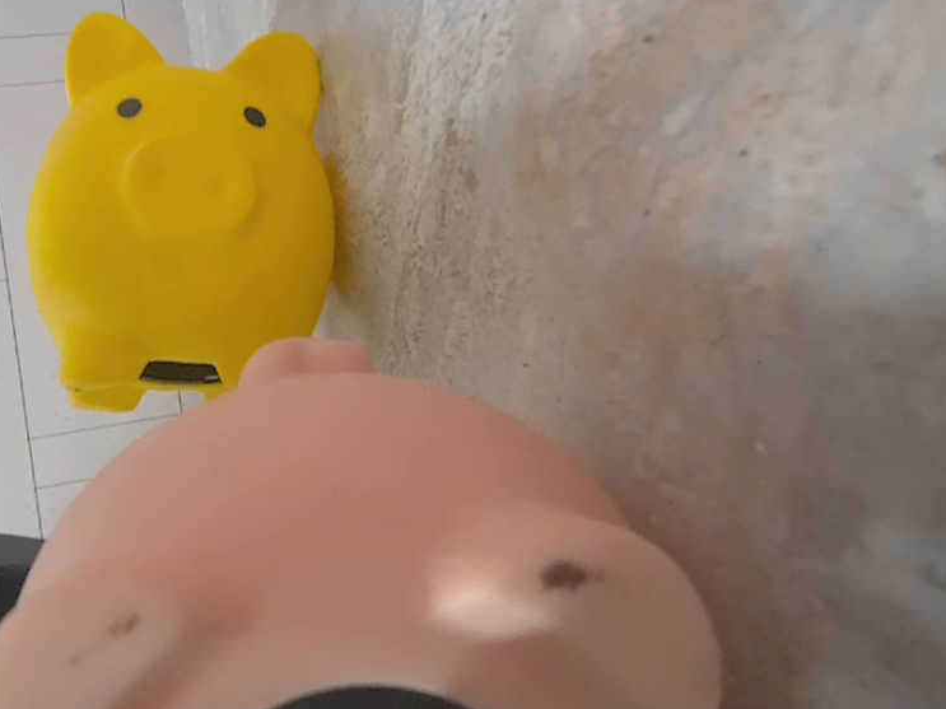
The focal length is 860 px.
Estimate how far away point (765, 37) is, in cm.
9.7
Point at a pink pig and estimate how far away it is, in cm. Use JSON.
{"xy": [345, 530], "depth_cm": 9.7}
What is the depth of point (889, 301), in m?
0.086
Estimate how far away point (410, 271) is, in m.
0.232
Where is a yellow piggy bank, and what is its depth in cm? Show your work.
Pixel: (185, 200)
Edges: (28, 212), (331, 212)
Size in the image = 331 - 28 = 303 px
Actual size ≈ 9.5 cm
Distance from the camera = focal length * actual size / size in the image = 860 * 9.5 / 303 = 27.0 cm
